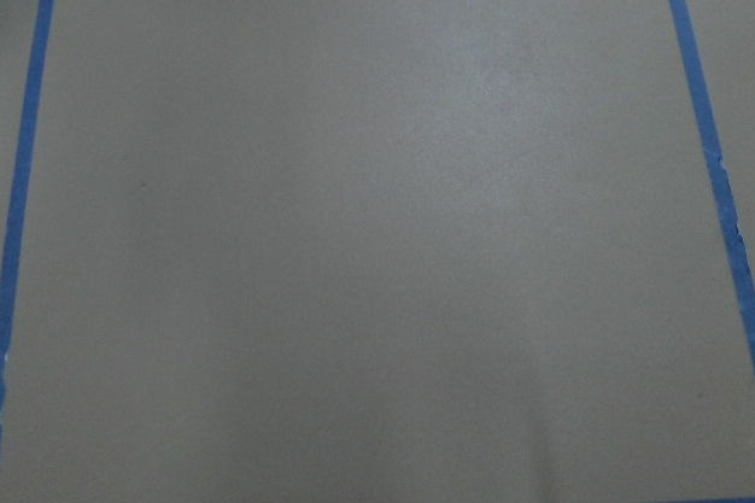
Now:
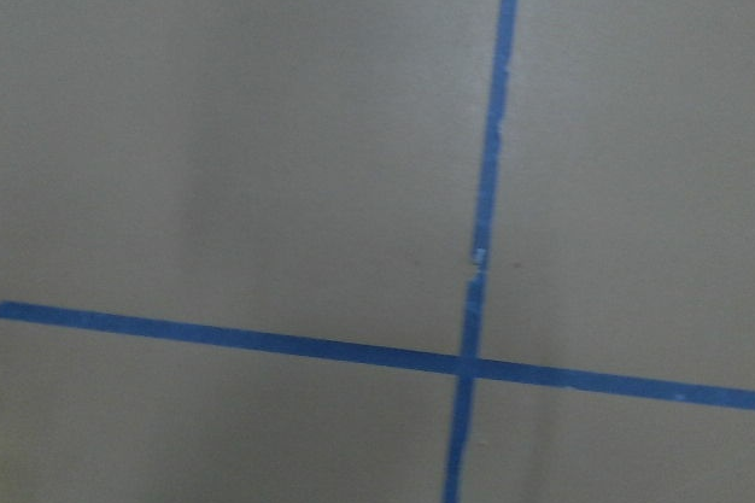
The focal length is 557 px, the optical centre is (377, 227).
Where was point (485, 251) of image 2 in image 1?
out of view
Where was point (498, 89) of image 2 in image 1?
[722, 188]
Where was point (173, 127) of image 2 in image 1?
[390, 289]
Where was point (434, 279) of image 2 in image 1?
[721, 409]
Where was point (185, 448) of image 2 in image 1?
out of view
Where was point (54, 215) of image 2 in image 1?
[286, 411]
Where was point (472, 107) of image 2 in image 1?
[701, 212]
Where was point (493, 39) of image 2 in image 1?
[699, 136]
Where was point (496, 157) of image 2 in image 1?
[743, 261]
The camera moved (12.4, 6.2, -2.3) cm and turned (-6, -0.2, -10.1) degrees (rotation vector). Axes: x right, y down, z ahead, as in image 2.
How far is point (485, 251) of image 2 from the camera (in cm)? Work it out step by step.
Match in image 1: out of view, so can't triangulate
Depth by eye ≈ 31.0 cm
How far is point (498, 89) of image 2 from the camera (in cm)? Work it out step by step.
Match in image 1: (722, 188)
Lens distortion: small
With the camera's turn undone = (722, 188) rotated by (6, 0.2, 10.1) degrees = (734, 191)
Shift in x = 734 - 498 = 236 px
Pixels from centre = 734 - 377 = 357 px
Depth = (focal length × move right - pixels from centre × move ahead) / shift = (557 × 12.4 - 357 × (-2.3)) / 236 = (6906.8 - (-821.1)) / 236 = 7727.9 / 236 = 32.7 cm
